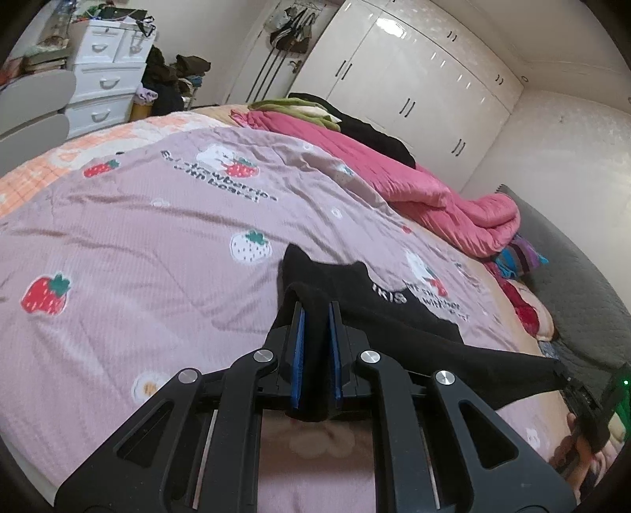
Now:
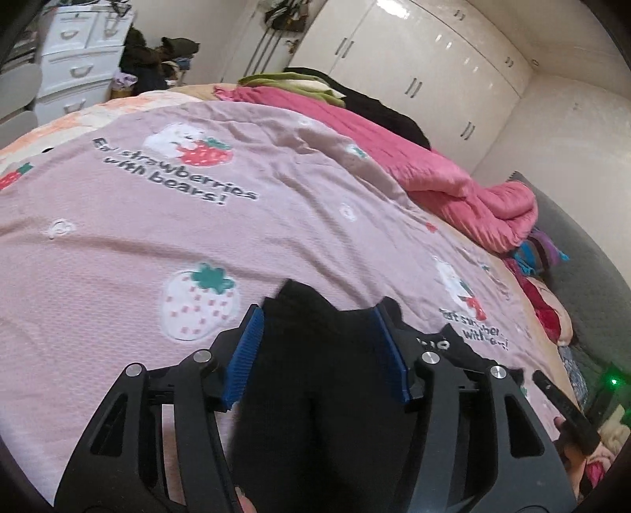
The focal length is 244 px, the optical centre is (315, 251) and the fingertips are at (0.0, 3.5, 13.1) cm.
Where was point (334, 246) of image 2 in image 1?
[325, 230]
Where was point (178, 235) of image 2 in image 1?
[235, 215]
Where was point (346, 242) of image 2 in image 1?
[334, 229]
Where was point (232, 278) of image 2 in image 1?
[267, 239]
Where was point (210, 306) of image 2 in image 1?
[257, 249]
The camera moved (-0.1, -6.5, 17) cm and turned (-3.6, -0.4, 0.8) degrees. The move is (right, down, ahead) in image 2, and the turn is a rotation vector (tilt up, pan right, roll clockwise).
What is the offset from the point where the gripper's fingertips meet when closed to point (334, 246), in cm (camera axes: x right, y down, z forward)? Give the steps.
In image 1: (325, 230)
Lens distortion: small
With the camera's turn undone = (325, 230) rotated by (3.6, 0.4, -0.8) degrees = (326, 214)
Disparity in y = 214 - 246 = -32 px
Pixels from centre = 214 - 251 = -37 px
Depth = (focal length * move down - pixels from centre * move ahead) / disparity = (244 * (-6.5) - (-37) * 17) / (-32) = (-1586 - (-629)) / (-32) = -957 / (-32) = 29.9 cm
Right of the camera = (x - centre x) * depth / focal length = (334 - 315) * 29.9 / 244 = 2.3 cm
Down from the camera = (y - centre y) * depth / focal length = (246 - 251) * 29.9 / 244 = -0.6 cm
From the fingertips = (right, down, depth) - fingertips = (2.3, -0.6, 29.9) - (0.0, 3.5, 13.1) = (2.3, -4.1, 16.8) cm
Between the fingers? no
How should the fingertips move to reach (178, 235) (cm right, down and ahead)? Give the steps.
In image 1: (235, 215)
Lens distortion: too large to triangulate
Depth by eye ≈ 19.7 cm
Right of the camera ≈ -12.5 cm
Down from the camera ≈ -1.4 cm
From the fingertips = (right, down, depth) - fingertips = (-12.5, -1.4, 19.7) - (0.0, 3.5, 13.1) = (-12.5, -4.9, 6.6) cm
Between the fingers? no
